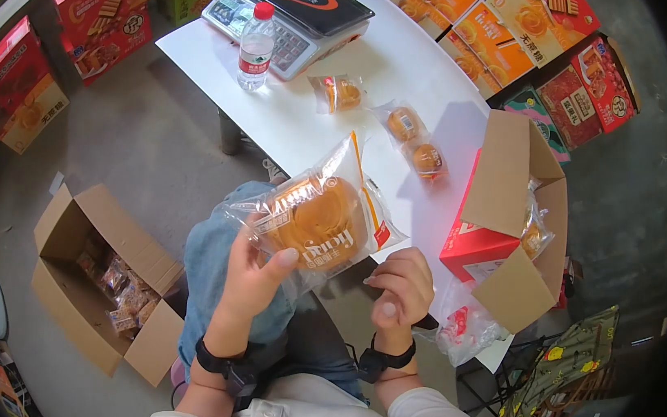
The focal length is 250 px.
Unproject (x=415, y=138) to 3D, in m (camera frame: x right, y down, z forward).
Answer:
(0.194, -0.161, 0.553)

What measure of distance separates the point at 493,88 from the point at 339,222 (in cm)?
131.1

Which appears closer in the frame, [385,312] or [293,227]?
[293,227]

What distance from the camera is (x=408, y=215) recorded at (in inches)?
21.52

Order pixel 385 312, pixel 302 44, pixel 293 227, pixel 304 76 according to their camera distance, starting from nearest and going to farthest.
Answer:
pixel 293 227 < pixel 385 312 < pixel 302 44 < pixel 304 76

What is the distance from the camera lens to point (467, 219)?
414 mm

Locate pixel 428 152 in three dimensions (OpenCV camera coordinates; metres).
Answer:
(0.220, -0.124, 0.536)

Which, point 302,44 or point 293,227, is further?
point 302,44

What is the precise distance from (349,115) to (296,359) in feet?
1.654

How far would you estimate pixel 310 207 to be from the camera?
178 millimetres

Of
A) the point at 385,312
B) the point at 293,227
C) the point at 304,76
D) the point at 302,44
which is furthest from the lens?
the point at 304,76

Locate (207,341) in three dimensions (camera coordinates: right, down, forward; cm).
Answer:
(-14.1, 16.0, 23.6)

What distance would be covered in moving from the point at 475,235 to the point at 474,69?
0.985 m

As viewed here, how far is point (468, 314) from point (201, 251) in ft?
1.702

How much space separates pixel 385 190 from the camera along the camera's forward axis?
53.2cm

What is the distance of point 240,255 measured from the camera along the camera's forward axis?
0.672 ft

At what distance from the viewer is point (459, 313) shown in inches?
17.73

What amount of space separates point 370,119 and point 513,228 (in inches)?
15.47

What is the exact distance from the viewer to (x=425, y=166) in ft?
1.819

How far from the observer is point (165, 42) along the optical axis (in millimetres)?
413

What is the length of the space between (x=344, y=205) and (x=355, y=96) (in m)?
0.401

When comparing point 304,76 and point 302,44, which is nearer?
point 302,44

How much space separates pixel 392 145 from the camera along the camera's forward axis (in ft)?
1.866
